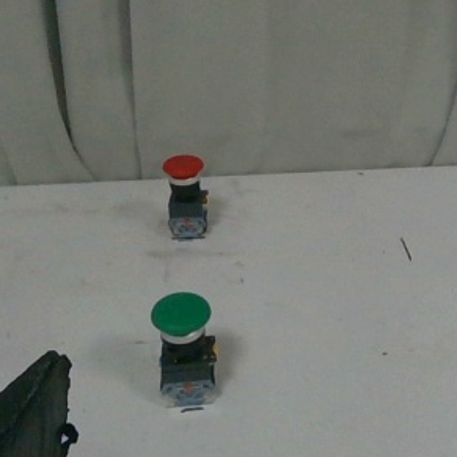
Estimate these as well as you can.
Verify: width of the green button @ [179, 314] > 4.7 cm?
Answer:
No
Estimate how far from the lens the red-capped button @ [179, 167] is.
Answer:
The z-distance from the camera to the red-capped button @ [179, 167] is 57.7 cm.
